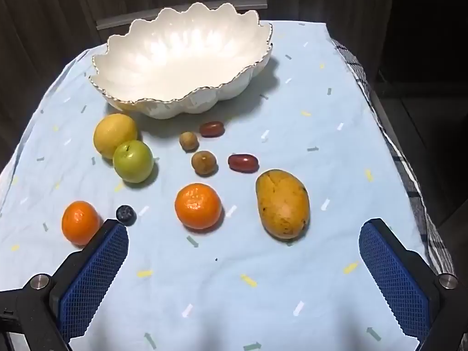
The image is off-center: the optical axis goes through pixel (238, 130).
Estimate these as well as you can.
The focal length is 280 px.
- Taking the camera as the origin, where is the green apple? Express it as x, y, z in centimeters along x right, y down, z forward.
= (-11.8, 2.4, 28.9)
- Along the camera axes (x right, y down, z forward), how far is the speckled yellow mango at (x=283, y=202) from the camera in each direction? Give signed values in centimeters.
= (3.6, 5.6, 24.7)
